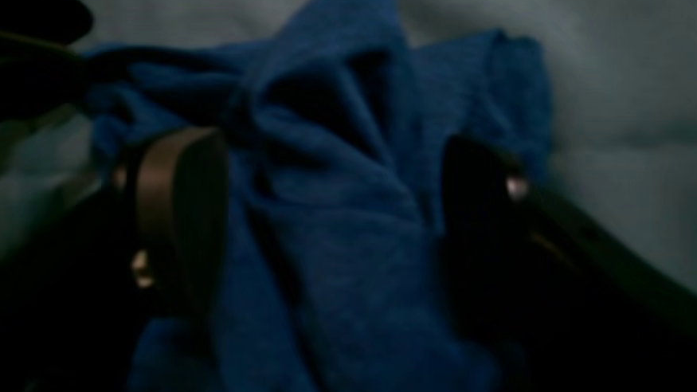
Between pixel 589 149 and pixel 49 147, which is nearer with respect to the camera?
pixel 589 149

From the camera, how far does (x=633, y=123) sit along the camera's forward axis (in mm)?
143

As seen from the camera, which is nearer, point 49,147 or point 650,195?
point 650,195

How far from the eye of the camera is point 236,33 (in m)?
0.230

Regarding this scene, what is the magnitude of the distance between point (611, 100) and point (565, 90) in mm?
14

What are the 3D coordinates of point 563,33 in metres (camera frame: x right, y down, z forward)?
(0.076, -0.058, 0.156)

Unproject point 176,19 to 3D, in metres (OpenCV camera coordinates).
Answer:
(-0.103, -0.105, 0.253)

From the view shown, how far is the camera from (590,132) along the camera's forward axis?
0.149m

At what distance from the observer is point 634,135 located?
0.469ft

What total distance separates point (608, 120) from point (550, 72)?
25mm

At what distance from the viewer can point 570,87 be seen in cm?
15.3

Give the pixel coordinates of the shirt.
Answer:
[331, 281]

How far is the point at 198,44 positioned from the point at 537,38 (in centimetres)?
17.6

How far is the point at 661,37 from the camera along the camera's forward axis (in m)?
0.143

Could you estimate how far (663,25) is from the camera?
5.62 inches

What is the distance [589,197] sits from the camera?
14.7 cm

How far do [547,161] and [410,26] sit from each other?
0.265ft

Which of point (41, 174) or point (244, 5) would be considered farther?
point (41, 174)
